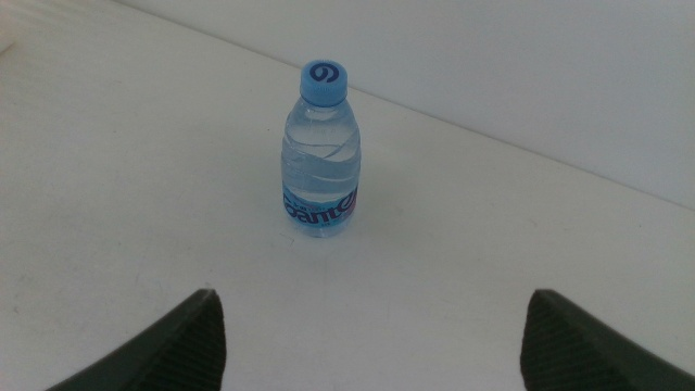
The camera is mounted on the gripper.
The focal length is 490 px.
Distance between the point at column 589, row 46 and the bottle at column 323, row 153 please
A rough figure will do. Tell me briefly.
Answer: approx 0.26 m
the camera and the bottle at column 323, row 153 more than 0.2 m apart? (Y/N)
Answer: Y
How far from the camera would you say the point at column 67, row 187 is? A rough figure will do. Tell me briefly.
Answer: Maybe 0.45 m.
How far does the point at column 219, row 255 lie from the point of view of this shot? A rough figure will do. Tell me briefly.
Answer: About 0.42 m.
So how far away from us is the point at column 321, row 275 in this picture? A rough figure will do. Tell me briefly.
Answer: 0.42 m from the camera.
What's the camera's distance to the point at column 349, row 261? A rough figure will do. Tell me briefly.
Answer: The depth is 0.43 m.
